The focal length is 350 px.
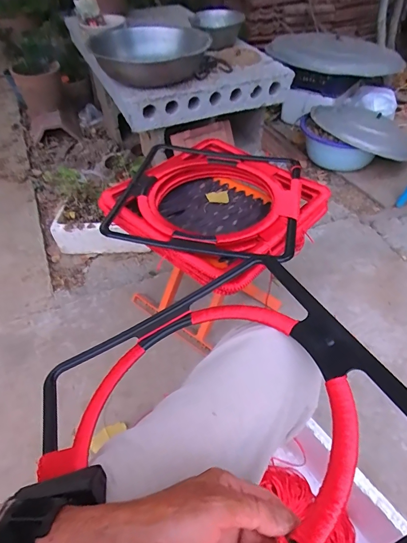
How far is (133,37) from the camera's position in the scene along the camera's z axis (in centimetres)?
98.5

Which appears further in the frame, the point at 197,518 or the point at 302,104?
the point at 302,104

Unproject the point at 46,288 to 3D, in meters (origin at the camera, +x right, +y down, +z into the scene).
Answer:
(-0.458, 0.049, 1.034)

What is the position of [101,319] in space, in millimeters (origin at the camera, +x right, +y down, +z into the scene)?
(-267, 127, 929)

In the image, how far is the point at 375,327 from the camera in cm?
91.9

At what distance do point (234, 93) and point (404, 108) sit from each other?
1.317 metres

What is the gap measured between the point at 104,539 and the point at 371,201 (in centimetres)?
137.5

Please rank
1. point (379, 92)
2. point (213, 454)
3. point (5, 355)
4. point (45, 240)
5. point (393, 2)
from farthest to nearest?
point (393, 2)
point (379, 92)
point (45, 240)
point (5, 355)
point (213, 454)

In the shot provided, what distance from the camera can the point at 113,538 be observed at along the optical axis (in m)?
0.232

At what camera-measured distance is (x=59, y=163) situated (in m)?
1.550

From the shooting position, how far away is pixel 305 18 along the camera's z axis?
6.813 feet

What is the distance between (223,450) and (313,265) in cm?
80.7

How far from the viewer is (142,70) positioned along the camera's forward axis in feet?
2.892

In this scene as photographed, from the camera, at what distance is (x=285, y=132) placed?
160.7 cm

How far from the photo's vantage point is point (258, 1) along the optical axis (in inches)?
74.69

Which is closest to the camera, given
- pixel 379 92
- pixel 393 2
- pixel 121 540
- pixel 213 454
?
pixel 121 540

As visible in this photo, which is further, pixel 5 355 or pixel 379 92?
pixel 379 92

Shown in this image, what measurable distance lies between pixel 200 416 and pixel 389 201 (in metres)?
1.272

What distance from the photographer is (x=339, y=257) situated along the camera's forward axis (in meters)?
1.079

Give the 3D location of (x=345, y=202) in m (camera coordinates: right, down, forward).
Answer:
(0.526, -0.257, 1.315)

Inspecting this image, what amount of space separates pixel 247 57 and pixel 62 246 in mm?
815

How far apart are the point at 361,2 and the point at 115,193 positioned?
7.789 ft

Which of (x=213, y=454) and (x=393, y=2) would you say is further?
(x=393, y=2)
